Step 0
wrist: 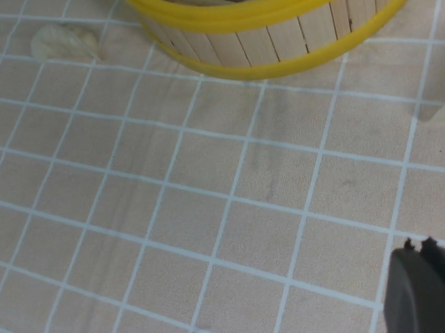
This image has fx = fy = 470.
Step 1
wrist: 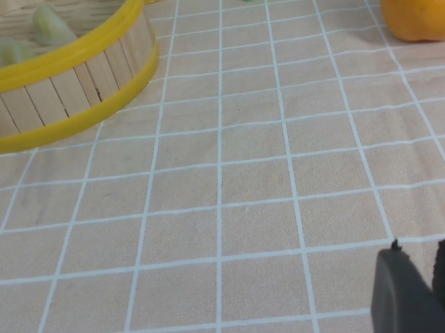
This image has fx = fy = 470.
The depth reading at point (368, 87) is 38 cm.
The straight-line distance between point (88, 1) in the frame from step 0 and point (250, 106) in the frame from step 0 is 21 cm.
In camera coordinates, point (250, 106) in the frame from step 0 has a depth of 33 cm.
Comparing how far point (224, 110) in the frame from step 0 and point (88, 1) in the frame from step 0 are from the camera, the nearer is point (224, 110) in the frame from step 0.
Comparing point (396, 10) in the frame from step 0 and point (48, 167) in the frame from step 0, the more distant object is point (48, 167) in the frame from step 0.
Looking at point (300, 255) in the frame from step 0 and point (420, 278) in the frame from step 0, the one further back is point (300, 255) in the frame from step 0.
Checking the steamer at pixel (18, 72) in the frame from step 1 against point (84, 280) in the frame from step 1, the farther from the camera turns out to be the steamer at pixel (18, 72) in the frame from step 1.
